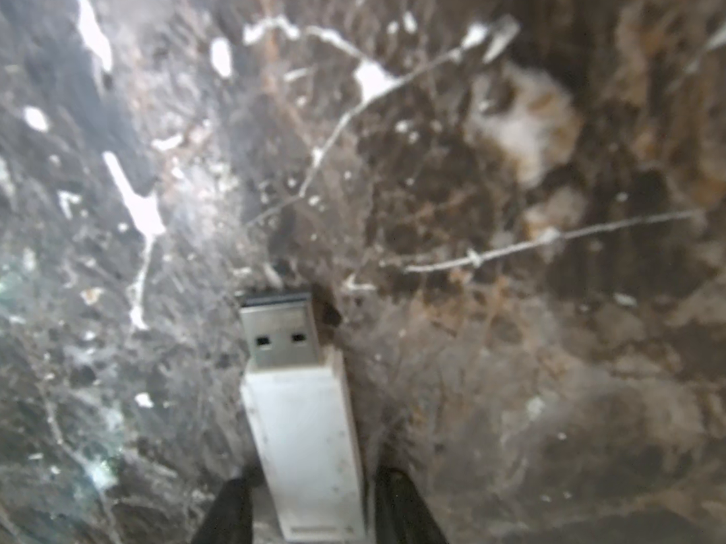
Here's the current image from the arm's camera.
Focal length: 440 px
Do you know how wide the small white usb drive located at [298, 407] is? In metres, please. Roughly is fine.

0.02 m, roughly.

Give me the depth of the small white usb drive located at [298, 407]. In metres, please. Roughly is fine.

0.08 m, roughly.

